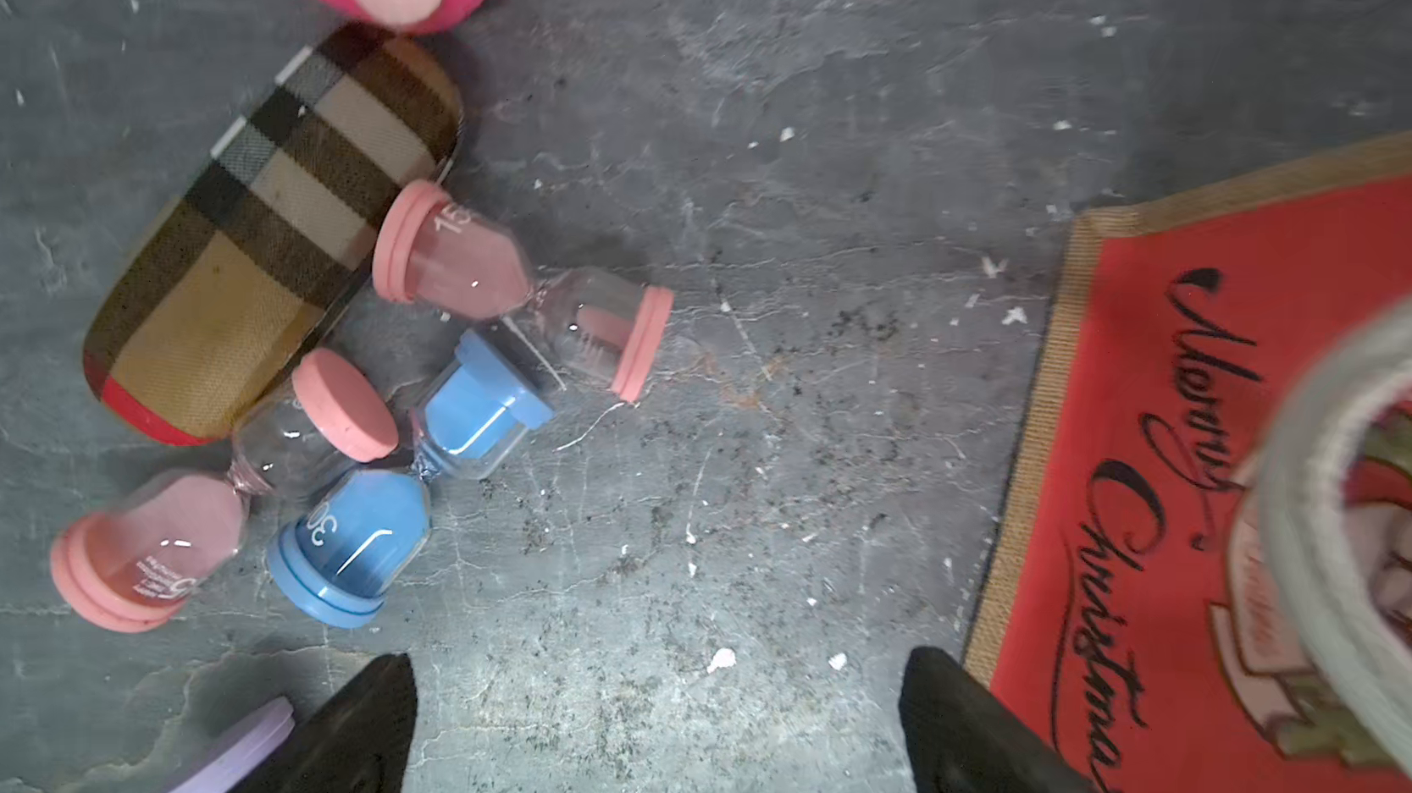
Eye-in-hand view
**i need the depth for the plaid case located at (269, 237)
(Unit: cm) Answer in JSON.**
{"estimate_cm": 19.4}

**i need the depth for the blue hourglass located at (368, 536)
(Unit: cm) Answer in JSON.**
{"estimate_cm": 20.1}

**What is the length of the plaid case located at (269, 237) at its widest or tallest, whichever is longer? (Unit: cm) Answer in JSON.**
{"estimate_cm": 16.0}

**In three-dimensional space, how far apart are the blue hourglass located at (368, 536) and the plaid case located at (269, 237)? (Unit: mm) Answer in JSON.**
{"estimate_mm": 103}

